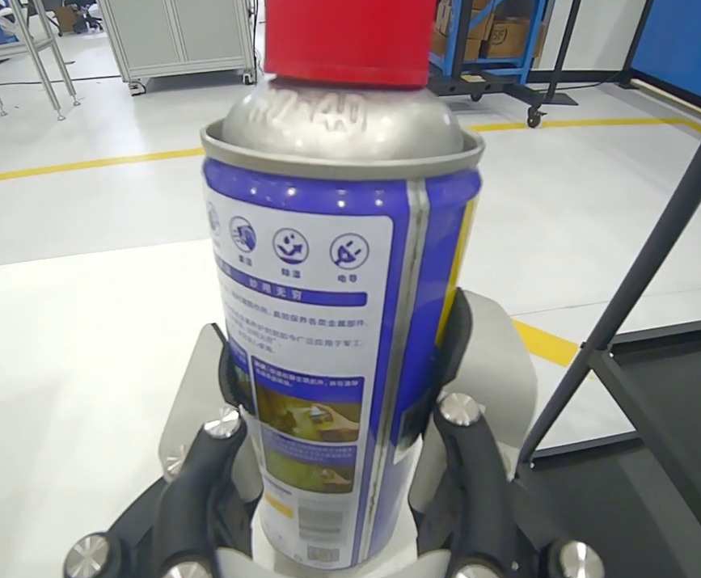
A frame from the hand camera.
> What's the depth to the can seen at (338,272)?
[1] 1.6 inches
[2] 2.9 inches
[2]
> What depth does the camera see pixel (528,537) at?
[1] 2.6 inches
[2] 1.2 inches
[1]
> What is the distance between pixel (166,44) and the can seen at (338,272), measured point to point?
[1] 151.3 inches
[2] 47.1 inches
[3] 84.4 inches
[1]
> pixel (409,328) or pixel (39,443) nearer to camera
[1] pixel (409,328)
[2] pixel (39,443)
[1]
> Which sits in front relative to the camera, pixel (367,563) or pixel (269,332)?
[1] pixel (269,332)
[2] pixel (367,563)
[1]
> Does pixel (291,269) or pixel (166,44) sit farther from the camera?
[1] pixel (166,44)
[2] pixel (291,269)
[1]
